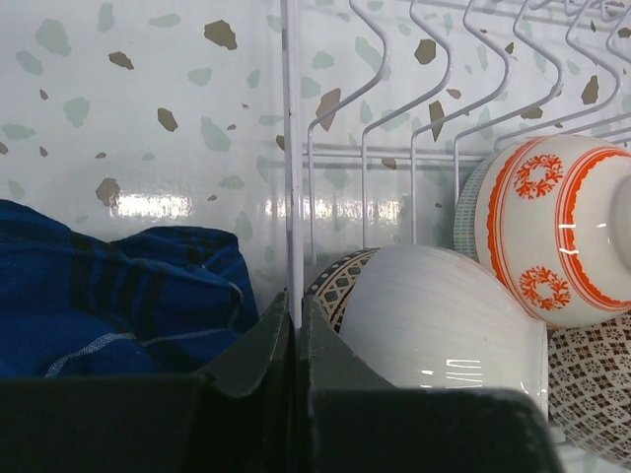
Input: left or right: which way should the white bowl at 432,322 move to be centred horizontally in the shot?
Output: left
Input: In the photo, compared with the white bowl at 432,322, is the orange-patterned bowl at 546,202 down or up?
Output: up
Input: Tell me which way the blue cloth at 159,300 should move sideways to be centred in the frame.
Output: right
Input: Name the horizontal side of the orange-patterned bowl at 546,202, as seen in the picture, where the gripper is.
Output: left
Input: In the image, is the blue cloth at 159,300 down or up with respect to the orange-patterned bowl at 546,202?
Output: down
